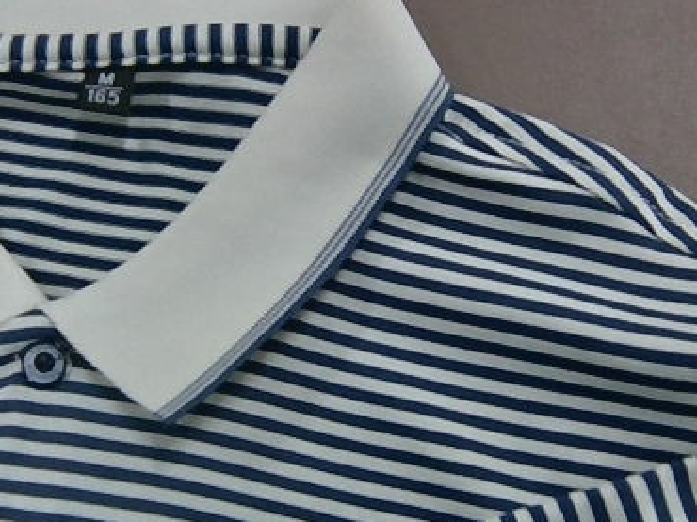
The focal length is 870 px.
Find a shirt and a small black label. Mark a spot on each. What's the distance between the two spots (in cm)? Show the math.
Shirt: pixel (219, 389), depth ≈ 21.8 cm
Small black label: pixel (106, 91), depth ≈ 23.3 cm
Gap across the image ≈ 8.4 cm
Depth gap = 23.3 − 21.8 = 1.5 cm
Distance = √(gap across the image² + depth gap²) = √(8.4² + 1.5²) = 8.5 cm
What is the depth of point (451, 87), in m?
0.227
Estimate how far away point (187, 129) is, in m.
0.233
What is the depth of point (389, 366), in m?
0.215
